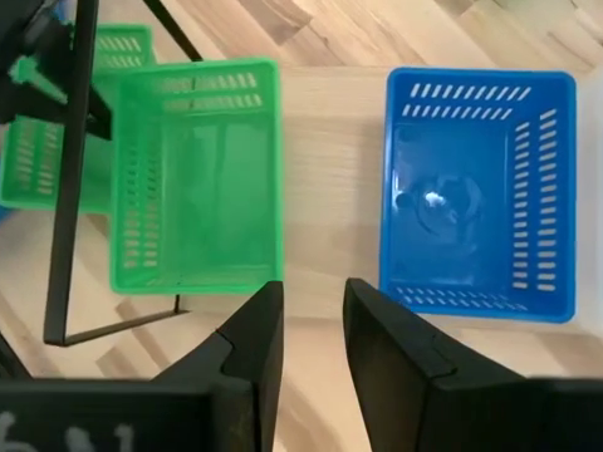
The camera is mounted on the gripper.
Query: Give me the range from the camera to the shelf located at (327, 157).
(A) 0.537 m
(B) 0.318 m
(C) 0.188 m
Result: B
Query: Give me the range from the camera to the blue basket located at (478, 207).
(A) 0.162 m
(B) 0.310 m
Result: B
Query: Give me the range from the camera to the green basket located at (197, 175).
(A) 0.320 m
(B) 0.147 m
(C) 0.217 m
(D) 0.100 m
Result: A
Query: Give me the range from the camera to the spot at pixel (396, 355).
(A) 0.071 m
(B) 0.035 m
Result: A
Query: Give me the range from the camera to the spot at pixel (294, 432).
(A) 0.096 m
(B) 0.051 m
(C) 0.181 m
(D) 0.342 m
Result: D
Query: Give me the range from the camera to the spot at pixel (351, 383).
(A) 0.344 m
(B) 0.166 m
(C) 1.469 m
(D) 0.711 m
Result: A
